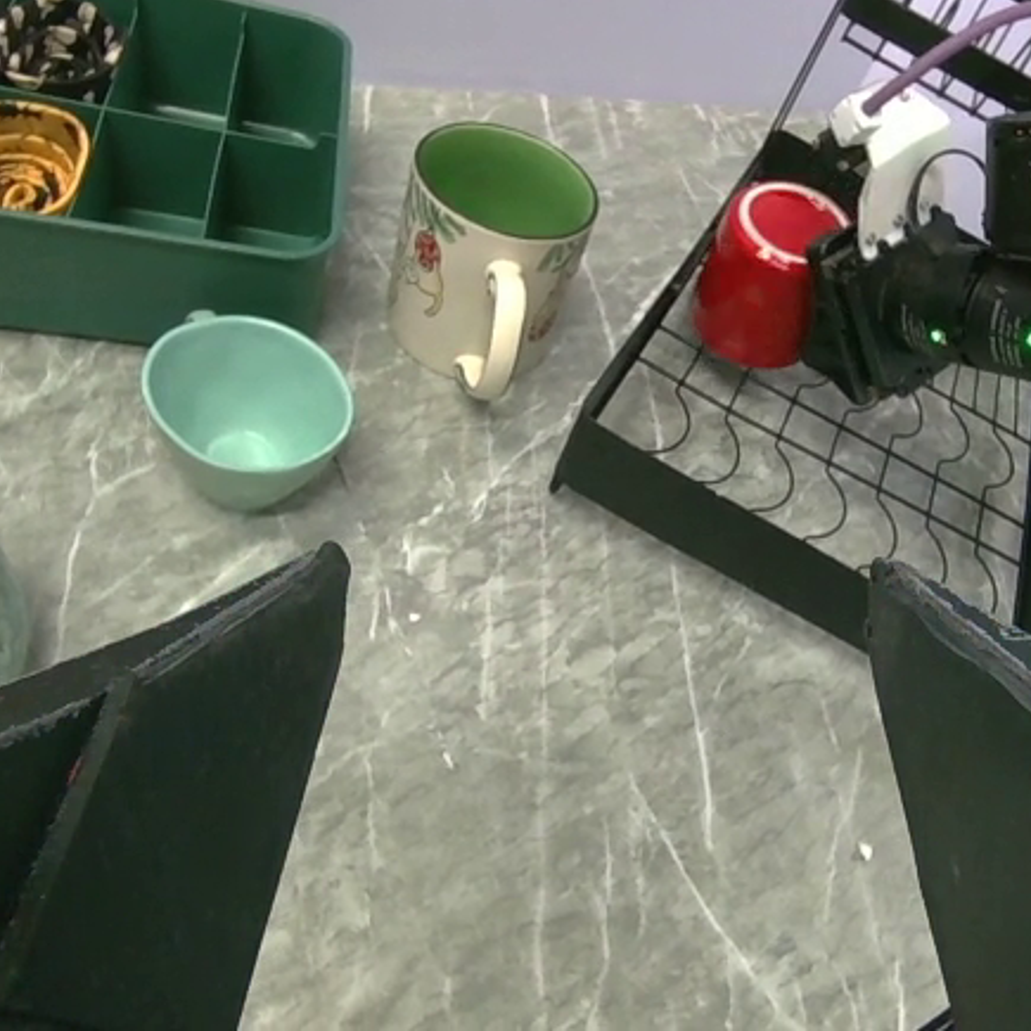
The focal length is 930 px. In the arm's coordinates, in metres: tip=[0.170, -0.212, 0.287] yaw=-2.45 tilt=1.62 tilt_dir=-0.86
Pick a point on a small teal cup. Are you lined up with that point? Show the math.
Small teal cup: pixel (252, 404)
Where the gripper would land, going straight down: (352, 981)
Offset right in the image ≈ -0.108 m
Offset up in the image ≈ 0.245 m
Image right, in the arm's axes = (cos(yaw), sin(yaw)) = (cos(-2.45), sin(-2.45)) = (-0.770, -0.638)
Image up, in the arm's axes = (-sin(yaw), cos(yaw)) = (0.638, -0.770)
Move = offset right × image right + offset up × image up = -0.108 × (-0.770, -0.638) + 0.245 × (0.638, -0.770) = (0.239, -0.120) m
Goal = tip + move = (0.170, -0.212) + (0.239, -0.120) = (0.409, -0.332) m
Distance to move = √(0.239² + (-0.120)²) = 0.267 m
Lined up (within 0.02 m)? 0.267 ≥ 0.02, so no
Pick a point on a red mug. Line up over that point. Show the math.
Red mug: pixel (752, 309)
Where the gripper would land, going straight down: (352, 981)
Offset right in the image ≈ 0.137 m
Offset up in the image ≈ 0.345 m
Image right, in the arm's axes = (cos(yaw), sin(yaw)) = (cos(-2.45), sin(-2.45)) = (-0.770, -0.638)
Image up, in the arm's axes = (-sin(yaw), cos(yaw)) = (0.638, -0.770)
Move = offset right × image right + offset up × image up = 0.137 × (-0.770, -0.638) + 0.345 × (0.638, -0.770) = (0.115, -0.353) m
Goal = tip + move = (0.170, -0.212) + (0.115, -0.353) = (0.285, -0.565) m
Distance to move = √(0.115² + (-0.353)²) = 0.371 m
Lined up already (within 0.02 m)? 0.371 ≥ 0.02, so no
